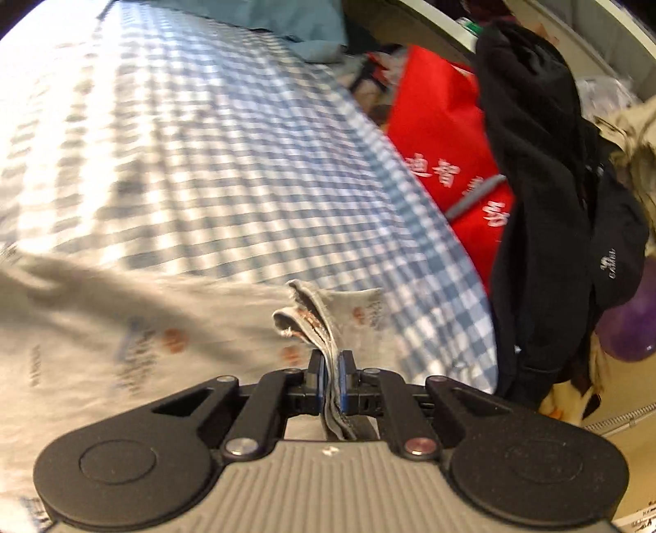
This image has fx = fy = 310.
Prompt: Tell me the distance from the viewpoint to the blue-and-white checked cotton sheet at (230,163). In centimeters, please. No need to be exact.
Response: 31

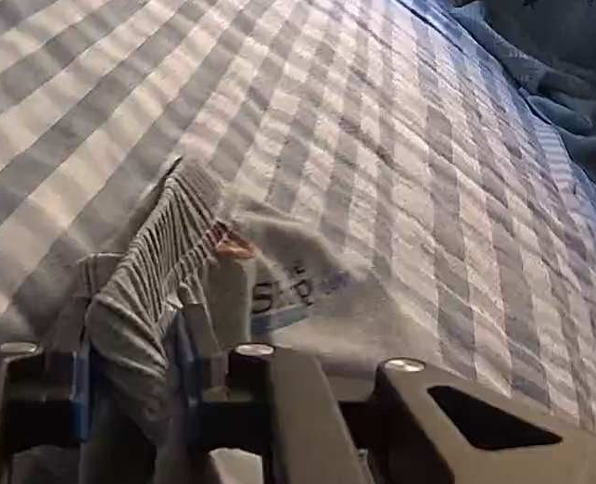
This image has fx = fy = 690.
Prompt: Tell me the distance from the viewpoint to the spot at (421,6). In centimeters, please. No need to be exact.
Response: 93

